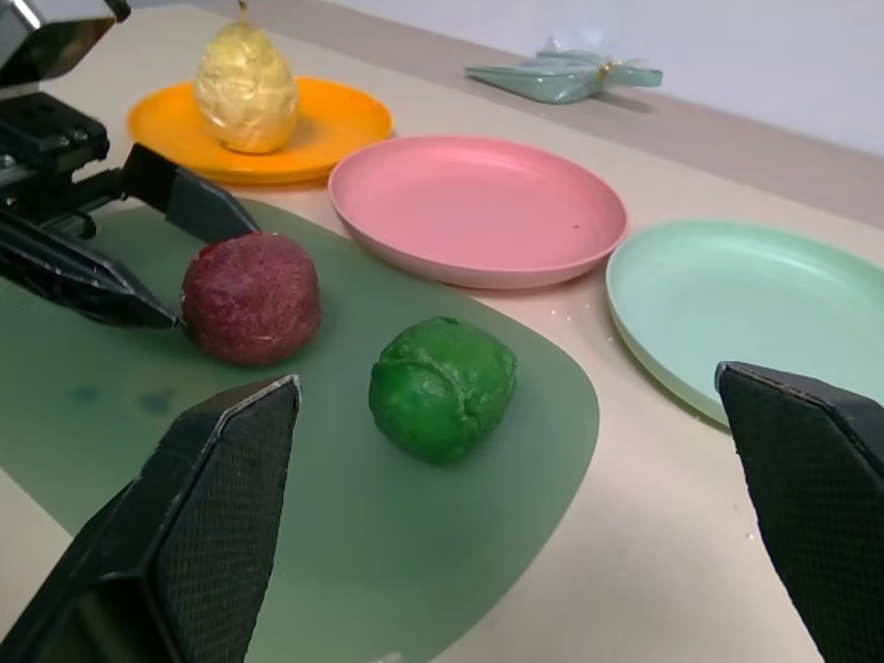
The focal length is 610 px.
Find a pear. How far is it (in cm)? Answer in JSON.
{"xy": [246, 89], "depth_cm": 39.9}
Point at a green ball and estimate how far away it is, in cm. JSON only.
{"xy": [442, 386], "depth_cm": 20.9}
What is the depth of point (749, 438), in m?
0.090
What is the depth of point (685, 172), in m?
0.506
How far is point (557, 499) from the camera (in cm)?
23.4
